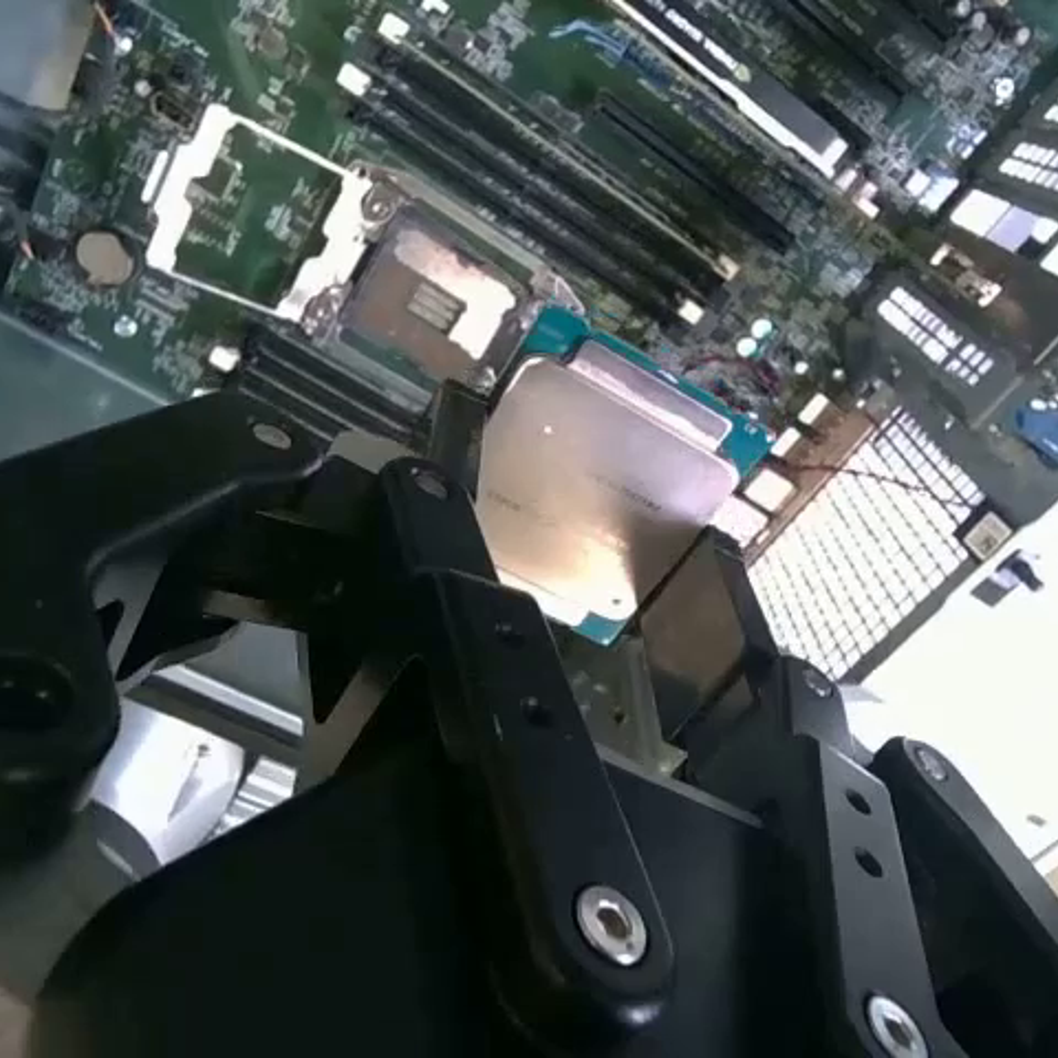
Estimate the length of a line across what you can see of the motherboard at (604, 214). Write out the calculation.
Physical size ≈ 34.2 cm
Opposite edges: (34, 214), (935, 214)
Size in the image = 935 − 34 = 901 px
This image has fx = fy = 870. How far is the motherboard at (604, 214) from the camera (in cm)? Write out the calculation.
Distance = focal length × physical size ÷ size in the image = 870 × 34.2 ÷ 901 = 33.0 cm
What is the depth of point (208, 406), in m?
0.105
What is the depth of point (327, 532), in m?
0.102
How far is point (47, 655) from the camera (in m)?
0.065
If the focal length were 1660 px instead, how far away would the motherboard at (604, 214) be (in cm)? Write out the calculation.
Distance = focal length × physical size ÷ size in the image = 1660 × 34.2 ÷ 901 = 63.0 cm
